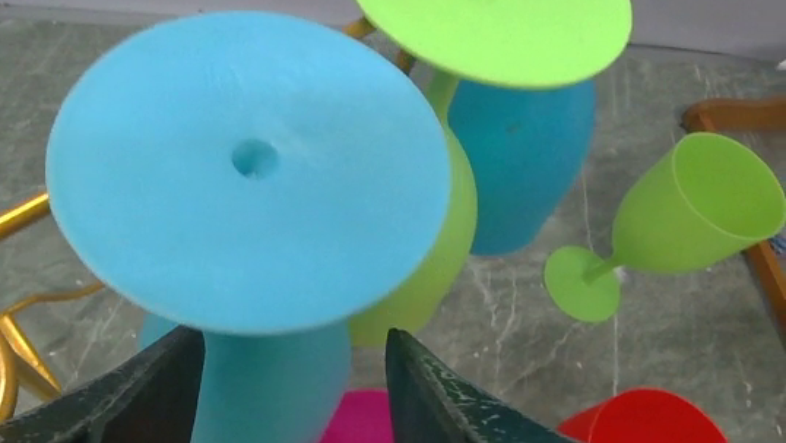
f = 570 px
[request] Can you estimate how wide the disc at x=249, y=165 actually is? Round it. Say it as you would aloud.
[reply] seven centimetres
